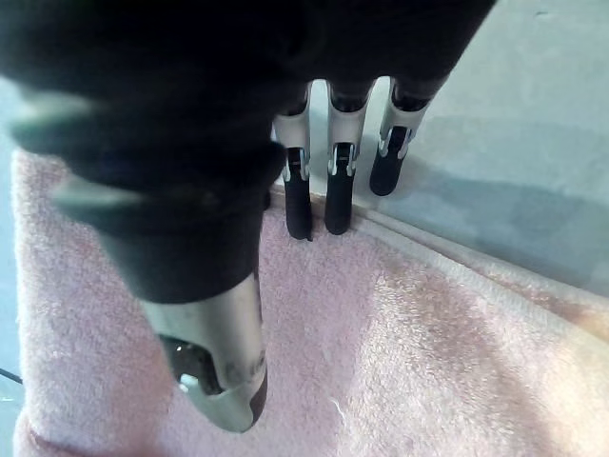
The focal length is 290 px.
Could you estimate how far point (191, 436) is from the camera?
0.16 m

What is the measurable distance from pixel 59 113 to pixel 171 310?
40 mm

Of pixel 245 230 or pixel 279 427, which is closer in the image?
pixel 245 230

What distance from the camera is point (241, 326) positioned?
0.07 m

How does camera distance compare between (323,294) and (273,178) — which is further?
(323,294)

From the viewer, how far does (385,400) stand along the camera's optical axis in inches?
5.68

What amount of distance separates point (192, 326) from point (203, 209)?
2.7cm

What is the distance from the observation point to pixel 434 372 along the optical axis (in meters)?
0.14

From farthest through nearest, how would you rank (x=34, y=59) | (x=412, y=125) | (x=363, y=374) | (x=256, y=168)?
(x=363, y=374) → (x=412, y=125) → (x=256, y=168) → (x=34, y=59)

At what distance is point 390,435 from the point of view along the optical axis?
5.74 inches

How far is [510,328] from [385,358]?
0.06 m

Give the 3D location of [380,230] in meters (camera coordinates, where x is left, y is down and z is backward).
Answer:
(-0.039, -0.004, -0.136)

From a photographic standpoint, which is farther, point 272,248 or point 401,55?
point 272,248

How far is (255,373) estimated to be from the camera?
7.5 cm

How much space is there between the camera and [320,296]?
0.489 feet

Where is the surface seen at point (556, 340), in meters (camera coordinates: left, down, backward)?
(-0.112, 0.044, -0.122)

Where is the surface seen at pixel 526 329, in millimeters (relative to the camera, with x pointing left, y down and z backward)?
(-101, 40, -125)

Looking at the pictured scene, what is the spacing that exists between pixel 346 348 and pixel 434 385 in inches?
1.71

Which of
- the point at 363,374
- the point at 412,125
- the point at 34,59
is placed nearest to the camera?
the point at 34,59

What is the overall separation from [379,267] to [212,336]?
0.325ft

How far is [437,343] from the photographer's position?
13.5 cm

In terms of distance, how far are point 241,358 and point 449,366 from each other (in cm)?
11.1

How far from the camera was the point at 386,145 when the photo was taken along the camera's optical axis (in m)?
0.13
